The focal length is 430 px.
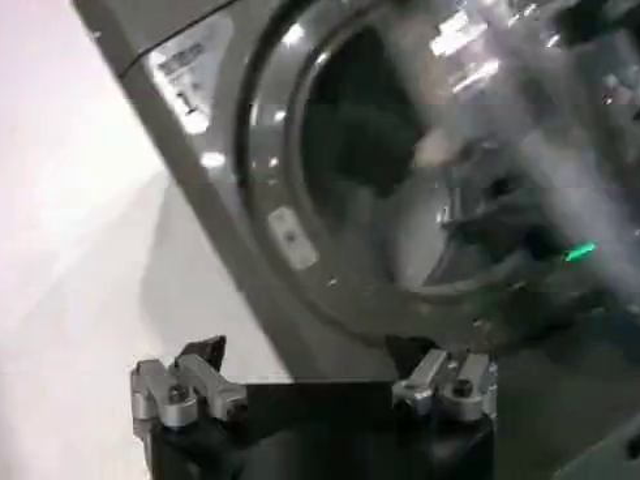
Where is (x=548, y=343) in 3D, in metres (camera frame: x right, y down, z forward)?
(0.320, 0.146, 0.625)

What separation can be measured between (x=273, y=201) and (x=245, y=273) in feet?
0.336

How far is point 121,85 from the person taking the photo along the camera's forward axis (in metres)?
0.571

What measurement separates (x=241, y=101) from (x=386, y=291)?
0.321 metres

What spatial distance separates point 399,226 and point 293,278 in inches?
7.17

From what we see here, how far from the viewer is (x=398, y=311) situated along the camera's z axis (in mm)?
601

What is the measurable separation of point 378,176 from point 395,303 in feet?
0.600

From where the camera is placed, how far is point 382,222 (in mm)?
640

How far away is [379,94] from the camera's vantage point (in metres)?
0.624

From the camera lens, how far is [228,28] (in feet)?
1.823

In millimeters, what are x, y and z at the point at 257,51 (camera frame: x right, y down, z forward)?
(-82, -245, 557)

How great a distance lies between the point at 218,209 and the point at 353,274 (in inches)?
7.99

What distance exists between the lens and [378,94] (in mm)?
624

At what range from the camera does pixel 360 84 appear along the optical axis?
2.035ft

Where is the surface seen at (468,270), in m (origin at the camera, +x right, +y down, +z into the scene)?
(0.214, 0.045, 0.639)

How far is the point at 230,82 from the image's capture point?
1.812 feet

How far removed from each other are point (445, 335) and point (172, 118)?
47.0 cm

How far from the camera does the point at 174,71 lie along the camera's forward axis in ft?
1.794
